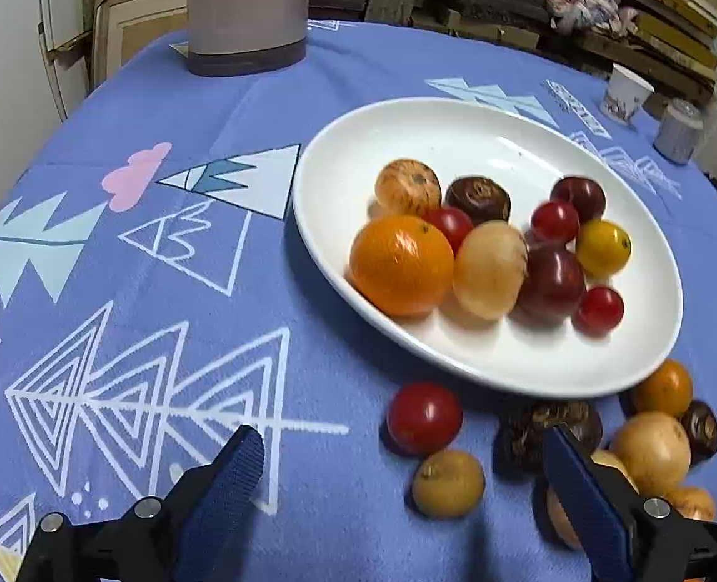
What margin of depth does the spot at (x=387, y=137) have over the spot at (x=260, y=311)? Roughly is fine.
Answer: about 8 cm
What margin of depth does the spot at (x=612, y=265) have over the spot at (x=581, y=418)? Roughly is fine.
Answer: about 7 cm
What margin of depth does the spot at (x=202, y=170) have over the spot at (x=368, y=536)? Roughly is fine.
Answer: about 13 cm
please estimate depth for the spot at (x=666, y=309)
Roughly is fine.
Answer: about 18 cm
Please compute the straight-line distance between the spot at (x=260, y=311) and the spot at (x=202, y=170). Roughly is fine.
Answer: about 14 cm
